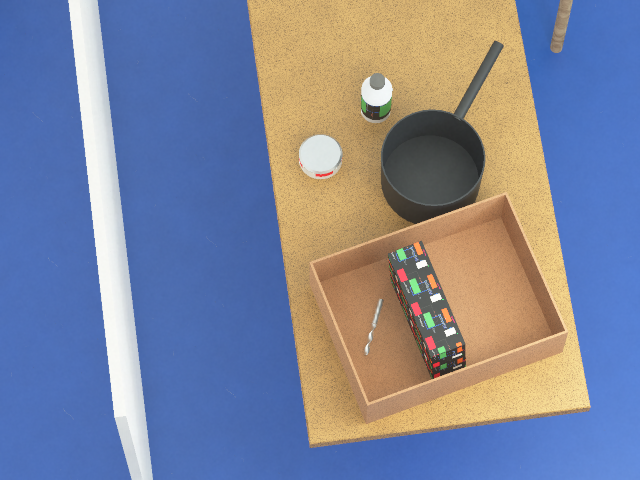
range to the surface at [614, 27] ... 17.9 feet
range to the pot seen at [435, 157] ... 15.3 feet
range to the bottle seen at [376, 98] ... 15.0 feet
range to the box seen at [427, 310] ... 14.3 feet
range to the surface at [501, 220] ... 15.1 feet
